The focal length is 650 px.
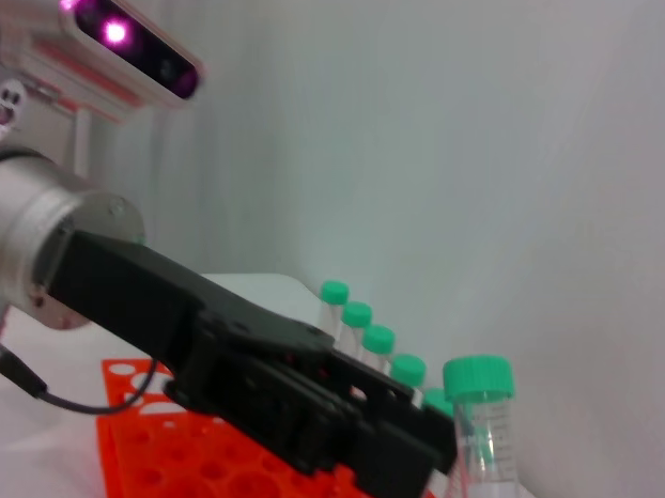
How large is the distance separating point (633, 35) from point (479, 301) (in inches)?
9.18

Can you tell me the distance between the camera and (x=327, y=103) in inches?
28.57

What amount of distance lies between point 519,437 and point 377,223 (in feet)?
0.816

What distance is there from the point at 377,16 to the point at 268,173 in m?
0.270

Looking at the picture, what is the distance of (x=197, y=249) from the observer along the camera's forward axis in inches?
41.54

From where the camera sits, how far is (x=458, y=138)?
56.2 cm

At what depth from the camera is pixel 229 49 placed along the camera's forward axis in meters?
0.923

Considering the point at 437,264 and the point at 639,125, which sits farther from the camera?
the point at 437,264

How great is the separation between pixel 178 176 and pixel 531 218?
741 millimetres

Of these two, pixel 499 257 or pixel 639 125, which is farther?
pixel 499 257

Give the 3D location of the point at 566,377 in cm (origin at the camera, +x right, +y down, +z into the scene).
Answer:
(17.3, 9.5, 48.0)

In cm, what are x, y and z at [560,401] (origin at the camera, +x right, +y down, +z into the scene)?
(17.1, 11.4, 48.6)

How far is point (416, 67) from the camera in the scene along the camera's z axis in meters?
0.603

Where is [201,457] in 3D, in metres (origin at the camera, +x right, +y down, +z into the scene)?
(-0.079, 0.127, 0.395)

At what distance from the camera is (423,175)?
0.600 meters

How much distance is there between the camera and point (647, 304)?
425 mm

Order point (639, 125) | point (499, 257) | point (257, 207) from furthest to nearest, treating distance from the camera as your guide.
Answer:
point (257, 207), point (499, 257), point (639, 125)

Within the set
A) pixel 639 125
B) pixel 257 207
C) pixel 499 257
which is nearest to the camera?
pixel 639 125

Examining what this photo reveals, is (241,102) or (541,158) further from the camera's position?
(241,102)

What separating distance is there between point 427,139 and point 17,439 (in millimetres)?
406

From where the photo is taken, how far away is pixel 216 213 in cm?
98.8

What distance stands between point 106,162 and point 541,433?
1.080m

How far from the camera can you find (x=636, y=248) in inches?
16.92
